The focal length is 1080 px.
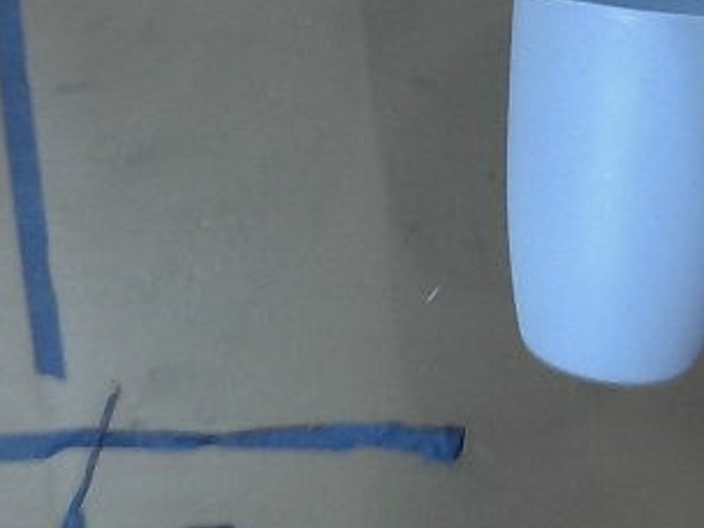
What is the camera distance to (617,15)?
0.846 feet

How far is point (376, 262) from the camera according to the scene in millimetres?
356

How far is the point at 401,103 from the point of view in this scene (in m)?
0.342

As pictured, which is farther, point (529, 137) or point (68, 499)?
point (68, 499)

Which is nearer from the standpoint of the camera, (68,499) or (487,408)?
(487,408)

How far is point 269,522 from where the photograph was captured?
0.383 m

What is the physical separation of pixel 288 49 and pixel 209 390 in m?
0.117

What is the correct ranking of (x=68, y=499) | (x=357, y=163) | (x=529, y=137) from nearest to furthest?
(x=529, y=137) → (x=357, y=163) → (x=68, y=499)

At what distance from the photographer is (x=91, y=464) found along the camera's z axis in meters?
0.384

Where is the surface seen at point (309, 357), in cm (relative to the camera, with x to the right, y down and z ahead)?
(-1.4, 3.1, 36.7)

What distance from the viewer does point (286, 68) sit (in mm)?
344

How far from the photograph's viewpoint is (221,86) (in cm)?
34.8

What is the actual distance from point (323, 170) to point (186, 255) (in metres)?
0.054

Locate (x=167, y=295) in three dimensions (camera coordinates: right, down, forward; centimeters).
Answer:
(-6.0, 1.0, 36.7)

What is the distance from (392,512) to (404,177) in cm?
11.6

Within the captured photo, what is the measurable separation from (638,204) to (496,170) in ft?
0.249

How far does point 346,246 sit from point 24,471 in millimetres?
136

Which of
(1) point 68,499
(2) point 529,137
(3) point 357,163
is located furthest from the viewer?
(1) point 68,499

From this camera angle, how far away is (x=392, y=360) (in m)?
0.364

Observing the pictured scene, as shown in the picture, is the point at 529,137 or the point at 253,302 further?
the point at 253,302

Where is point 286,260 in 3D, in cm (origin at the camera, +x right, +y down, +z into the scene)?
(-2.1, -0.1, 36.0)

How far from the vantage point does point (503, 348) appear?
0.359 meters
